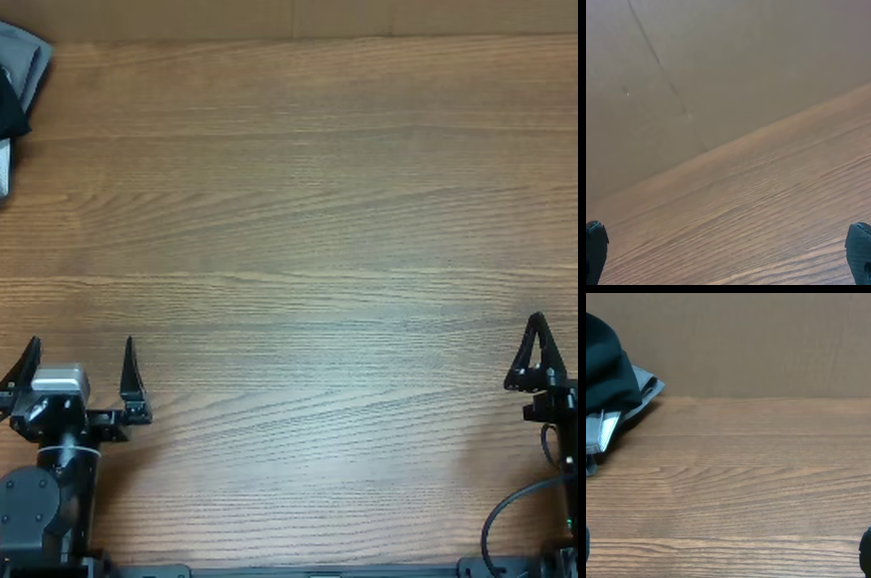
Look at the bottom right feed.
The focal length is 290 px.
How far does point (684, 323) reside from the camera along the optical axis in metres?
0.531

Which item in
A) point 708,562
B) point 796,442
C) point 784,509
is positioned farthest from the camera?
point 796,442

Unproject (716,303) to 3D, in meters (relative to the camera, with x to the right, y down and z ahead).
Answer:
(-0.022, -0.238, 0.514)

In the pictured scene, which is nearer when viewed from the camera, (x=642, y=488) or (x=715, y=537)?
(x=715, y=537)

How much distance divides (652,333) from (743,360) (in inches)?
7.16

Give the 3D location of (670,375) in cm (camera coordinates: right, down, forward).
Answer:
(-11.9, -12.3, 58.6)

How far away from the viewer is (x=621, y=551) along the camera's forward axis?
283 millimetres

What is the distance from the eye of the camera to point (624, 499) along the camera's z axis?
0.346 metres

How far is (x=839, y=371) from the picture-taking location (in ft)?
1.947

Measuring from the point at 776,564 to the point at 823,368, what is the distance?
436 mm

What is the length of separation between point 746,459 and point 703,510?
11.3 cm

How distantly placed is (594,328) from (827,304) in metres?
0.402

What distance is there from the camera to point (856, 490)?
14.04 inches

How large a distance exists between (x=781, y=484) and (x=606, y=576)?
0.723ft

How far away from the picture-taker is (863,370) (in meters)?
0.593

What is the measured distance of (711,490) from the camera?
360mm

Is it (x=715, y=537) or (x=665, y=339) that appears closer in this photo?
(x=715, y=537)

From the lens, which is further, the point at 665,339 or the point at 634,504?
the point at 665,339

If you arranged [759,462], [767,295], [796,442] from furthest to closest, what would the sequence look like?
1. [767,295]
2. [796,442]
3. [759,462]

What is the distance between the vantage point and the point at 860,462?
407 mm

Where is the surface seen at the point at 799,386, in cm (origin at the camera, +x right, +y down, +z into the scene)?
(14.9, -10.3, 60.8)

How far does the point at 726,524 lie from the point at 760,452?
14.7cm

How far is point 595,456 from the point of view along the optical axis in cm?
42.0
